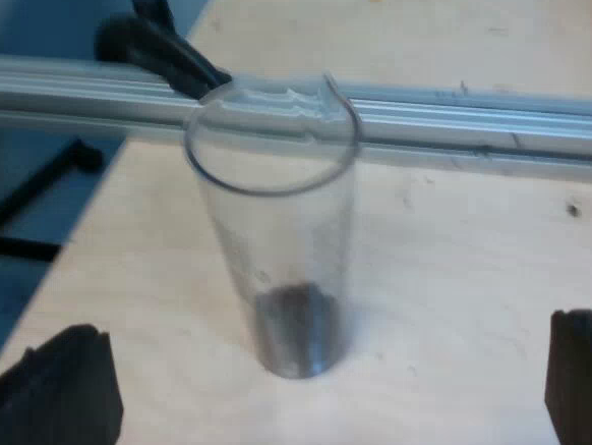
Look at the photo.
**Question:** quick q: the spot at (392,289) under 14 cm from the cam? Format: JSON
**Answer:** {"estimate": false}

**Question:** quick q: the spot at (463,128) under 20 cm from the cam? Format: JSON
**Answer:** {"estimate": false}

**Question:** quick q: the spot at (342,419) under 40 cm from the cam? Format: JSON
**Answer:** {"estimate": true}

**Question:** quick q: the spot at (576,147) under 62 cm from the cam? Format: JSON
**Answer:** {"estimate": true}

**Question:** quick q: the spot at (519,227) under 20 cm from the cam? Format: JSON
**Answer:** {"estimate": false}

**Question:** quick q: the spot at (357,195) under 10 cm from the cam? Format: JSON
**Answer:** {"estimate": false}

